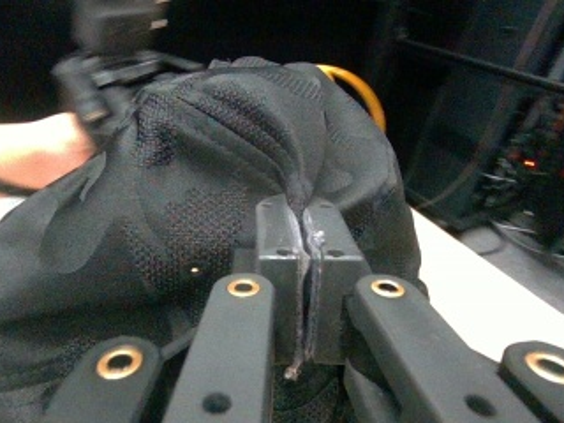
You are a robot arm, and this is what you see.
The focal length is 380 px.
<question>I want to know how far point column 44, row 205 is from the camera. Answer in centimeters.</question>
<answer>approximately 12.2 cm</answer>
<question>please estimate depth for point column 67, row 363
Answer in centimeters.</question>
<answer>approximately 10.8 cm</answer>
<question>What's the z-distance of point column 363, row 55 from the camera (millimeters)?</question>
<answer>approximately 1531 mm</answer>
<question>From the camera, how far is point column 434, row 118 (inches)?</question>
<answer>approximately 64.6 in</answer>
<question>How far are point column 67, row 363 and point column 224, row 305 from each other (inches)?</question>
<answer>approximately 2.9 in</answer>
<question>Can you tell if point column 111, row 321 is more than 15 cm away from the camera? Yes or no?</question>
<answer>no</answer>
